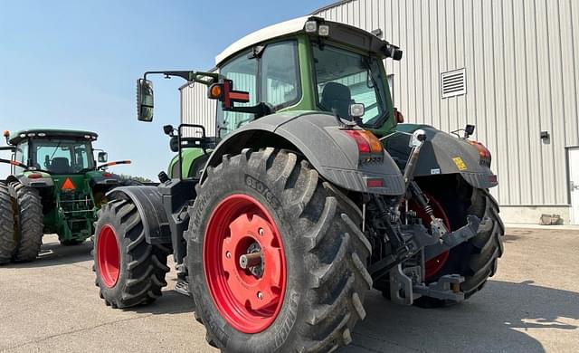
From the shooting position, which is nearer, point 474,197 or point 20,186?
point 474,197

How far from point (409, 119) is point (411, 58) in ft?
6.44

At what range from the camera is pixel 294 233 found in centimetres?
253

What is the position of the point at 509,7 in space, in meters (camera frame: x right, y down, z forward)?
(6.09, -4.66, 11.93)

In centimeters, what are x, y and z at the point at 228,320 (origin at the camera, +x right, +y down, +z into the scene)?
(-42, 100, 299)

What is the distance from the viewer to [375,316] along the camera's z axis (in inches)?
157

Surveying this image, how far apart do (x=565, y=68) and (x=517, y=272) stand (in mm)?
7633

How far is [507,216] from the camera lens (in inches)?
481

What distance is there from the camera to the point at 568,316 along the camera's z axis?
397 cm

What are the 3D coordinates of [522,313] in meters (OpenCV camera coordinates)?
(2.18, 1.28, 4.04)

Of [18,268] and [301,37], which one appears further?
[18,268]

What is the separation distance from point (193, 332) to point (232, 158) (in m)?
1.66

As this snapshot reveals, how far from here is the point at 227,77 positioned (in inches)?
168

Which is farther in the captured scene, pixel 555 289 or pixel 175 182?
pixel 555 289

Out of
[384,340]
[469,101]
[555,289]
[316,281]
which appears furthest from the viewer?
[469,101]

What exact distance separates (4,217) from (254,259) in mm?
6732

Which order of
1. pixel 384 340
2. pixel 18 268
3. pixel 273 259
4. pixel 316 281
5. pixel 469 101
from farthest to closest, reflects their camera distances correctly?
pixel 469 101, pixel 18 268, pixel 384 340, pixel 273 259, pixel 316 281

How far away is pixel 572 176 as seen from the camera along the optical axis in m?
11.0

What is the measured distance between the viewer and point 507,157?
40.0ft

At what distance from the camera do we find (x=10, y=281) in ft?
20.7

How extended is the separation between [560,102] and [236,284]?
11.4m

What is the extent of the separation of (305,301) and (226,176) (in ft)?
3.46

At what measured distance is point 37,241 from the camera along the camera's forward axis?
25.8ft
